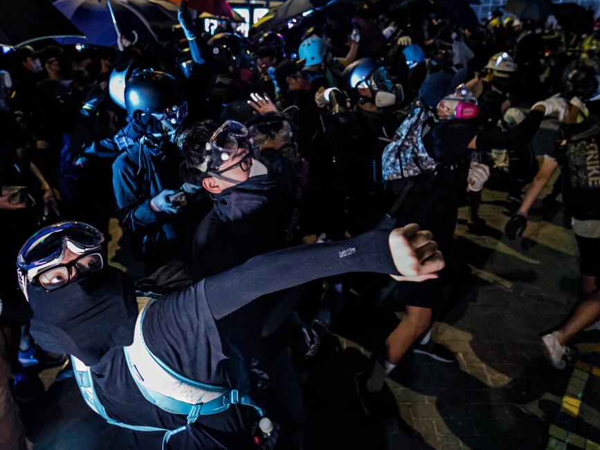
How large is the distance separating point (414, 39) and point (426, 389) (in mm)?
11553

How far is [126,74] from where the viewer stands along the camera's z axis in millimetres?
4535

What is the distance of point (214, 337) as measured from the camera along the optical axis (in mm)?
1660

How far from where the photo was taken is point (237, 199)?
255cm

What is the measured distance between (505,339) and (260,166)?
337 centimetres

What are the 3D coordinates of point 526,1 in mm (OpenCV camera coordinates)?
(6938, -6876, 13101)

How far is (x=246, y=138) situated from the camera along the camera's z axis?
8.84 ft

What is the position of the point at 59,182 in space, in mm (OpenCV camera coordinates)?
(-2781, -497, 4888)

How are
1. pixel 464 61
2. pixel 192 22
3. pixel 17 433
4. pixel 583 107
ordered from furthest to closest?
pixel 464 61, pixel 192 22, pixel 583 107, pixel 17 433

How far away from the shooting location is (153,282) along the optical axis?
2.17 m

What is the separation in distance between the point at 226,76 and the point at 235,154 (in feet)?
15.7

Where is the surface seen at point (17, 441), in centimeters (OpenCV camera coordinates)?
(-182, 138, 281)

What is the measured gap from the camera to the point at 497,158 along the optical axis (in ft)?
20.3

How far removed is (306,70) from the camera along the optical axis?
6451 millimetres

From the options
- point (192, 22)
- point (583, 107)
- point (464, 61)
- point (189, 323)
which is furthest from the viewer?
point (464, 61)

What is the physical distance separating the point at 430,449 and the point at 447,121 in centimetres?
252

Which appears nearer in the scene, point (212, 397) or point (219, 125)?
point (212, 397)

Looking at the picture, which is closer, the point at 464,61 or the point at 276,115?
the point at 276,115

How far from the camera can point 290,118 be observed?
447 cm

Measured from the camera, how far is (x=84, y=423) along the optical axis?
3.63 metres

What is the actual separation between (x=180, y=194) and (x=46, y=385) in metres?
2.38

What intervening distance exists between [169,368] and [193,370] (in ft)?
0.32

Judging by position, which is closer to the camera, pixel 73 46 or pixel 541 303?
pixel 541 303
